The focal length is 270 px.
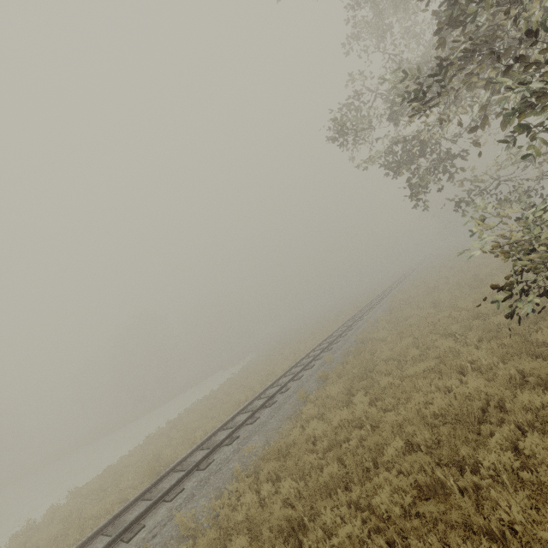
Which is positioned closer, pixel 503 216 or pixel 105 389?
pixel 503 216

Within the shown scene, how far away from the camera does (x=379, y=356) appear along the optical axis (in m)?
11.8

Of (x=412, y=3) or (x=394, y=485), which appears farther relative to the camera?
(x=412, y=3)

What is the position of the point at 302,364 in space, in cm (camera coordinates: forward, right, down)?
(1652, 173, 544)

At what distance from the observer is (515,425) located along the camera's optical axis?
5012 millimetres

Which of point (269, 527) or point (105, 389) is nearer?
point (269, 527)

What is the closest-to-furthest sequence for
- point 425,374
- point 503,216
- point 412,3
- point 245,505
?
point 503,216 → point 245,505 → point 425,374 → point 412,3

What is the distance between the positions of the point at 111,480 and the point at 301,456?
1230 cm

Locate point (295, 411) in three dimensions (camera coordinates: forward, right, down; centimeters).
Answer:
(1048, 83, 525)

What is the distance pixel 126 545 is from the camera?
6.76 m

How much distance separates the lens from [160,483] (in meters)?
9.45

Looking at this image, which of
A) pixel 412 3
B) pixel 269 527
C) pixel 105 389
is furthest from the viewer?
pixel 105 389

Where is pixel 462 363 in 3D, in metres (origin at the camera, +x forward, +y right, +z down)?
(7.64, 5.26, 2.50)

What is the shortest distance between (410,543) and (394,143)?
10.4 m

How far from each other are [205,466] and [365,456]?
5551mm

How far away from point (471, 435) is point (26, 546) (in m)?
16.8

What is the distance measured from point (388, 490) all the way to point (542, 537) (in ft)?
6.96

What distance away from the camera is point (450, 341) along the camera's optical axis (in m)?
9.18

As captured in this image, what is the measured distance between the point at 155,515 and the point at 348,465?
573cm

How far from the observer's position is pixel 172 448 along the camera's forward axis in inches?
555

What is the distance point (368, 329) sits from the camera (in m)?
17.1

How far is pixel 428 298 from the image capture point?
17594 millimetres
